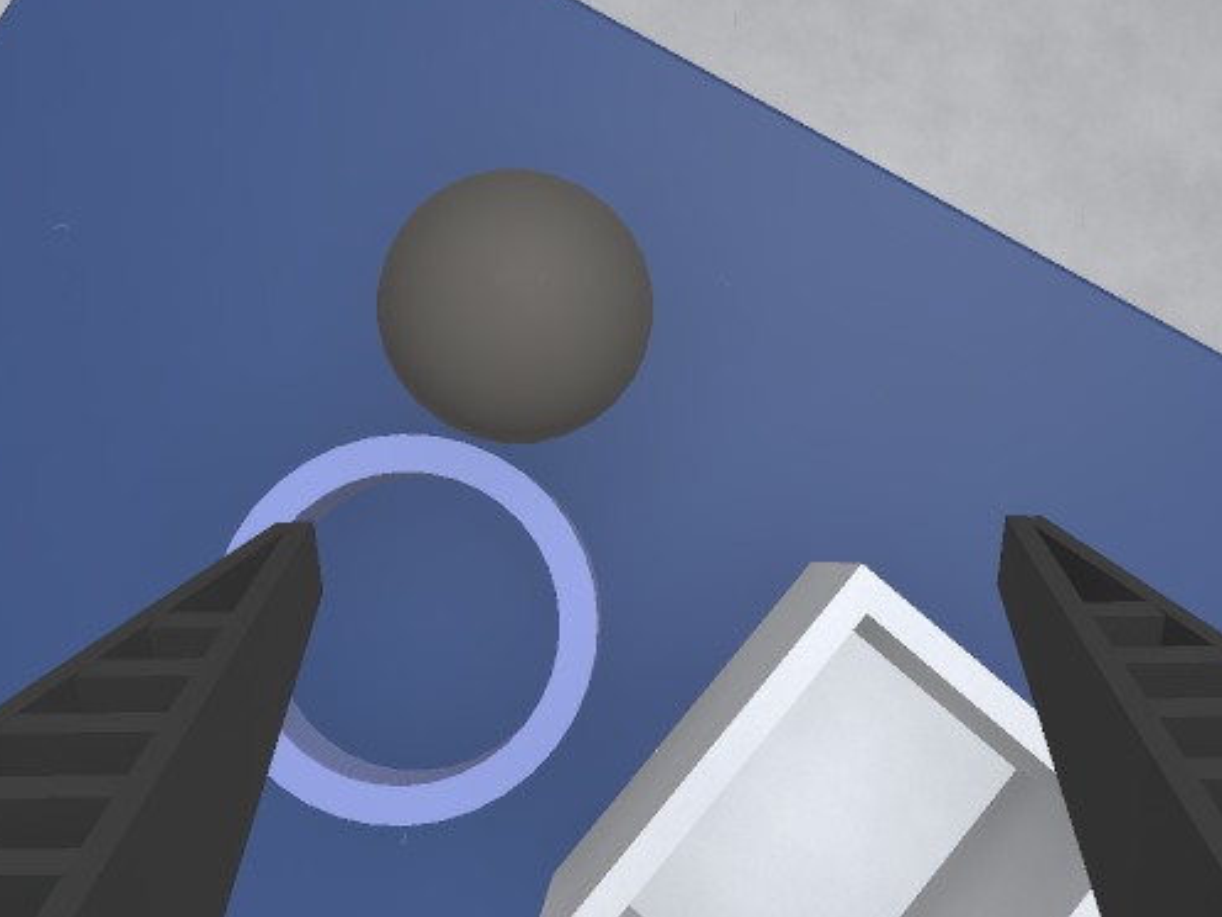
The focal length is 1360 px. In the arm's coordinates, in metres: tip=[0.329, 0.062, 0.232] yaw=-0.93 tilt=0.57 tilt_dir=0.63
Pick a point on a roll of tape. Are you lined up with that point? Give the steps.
Roll of tape: pixel (580, 619)
Going straight down, the gripper lands at: (658, 555)
Gap right in the image ≈ -0.020 m
Gap up in the image ≈ -0.015 m
Image right, in the arm's axes = (cos(yaw), sin(yaw)) = (cos(-0.93), sin(-0.93)) = (0.598, -0.802)
Image up, in the arm's axes = (-sin(yaw), cos(yaw)) = (0.802, 0.598)
Move = gap right × image right + gap up × image up = -0.020 × (0.598, -0.802) + (-0.015) × (0.802, 0.598) = (-0.024, 0.007) m
Target = tip + move = (0.329, 0.062) + (-0.024, 0.007) = (0.305, 0.069) m
Distance to move = √((-0.024)² + 0.007²) = 0.025 m
Lined up (within 0.02 m)? 0.025 ≥ 0.02, so no
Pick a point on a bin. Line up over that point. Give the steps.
Bin: pixel (831, 827)
Going straight down, the gripper lands at: (658, 555)
Gap right in the image ≈ 0.044 m
Gap up in the image ≈ -0.070 m
Image right, in the arm's axes = (cos(yaw), sin(yaw)) = (cos(-0.93), sin(-0.93)) = (0.598, -0.802)
Image up, in the arm's axes = (-sin(yaw), cos(yaw)) = (0.802, 0.598)
Move = gap right × image right + gap up × image up = 0.044 × (0.598, -0.802) + (-0.070) × (0.802, 0.598) = (-0.030, -0.077) m
Target = tip + move = (0.329, 0.062) + (-0.030, -0.077) = (0.299, -0.015) m
Distance to move = √((-0.030)² + (-0.077)²) = 0.083 m
Lined up before moving (within 0.02 m)? 0.083 ≥ 0.02, so no
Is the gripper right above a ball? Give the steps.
Ball: pixel (516, 306)
Going straight down, the gripper lands at: (658, 555)
Gap right in the image ≈ -0.031 m
Gap up in the image ≈ 0.056 m
Image right, in the arm's axes = (cos(yaw), sin(yaw)) = (cos(-0.93), sin(-0.93)) = (0.598, -0.802)
Image up, in the arm's axes = (-sin(yaw), cos(yaw)) = (0.802, 0.598)
Move = gap right × image right + gap up × image up = -0.031 × (0.598, -0.802) + 0.056 × (0.802, 0.598) = (0.026, 0.058) m
Target = tip + move = (0.329, 0.062) + (0.026, 0.058) = (0.355, 0.120) m
Distance to move = √(0.026² + 0.058²) = 0.064 m
Lined up (within 0.02 m)? 0.064 ≥ 0.02, so no
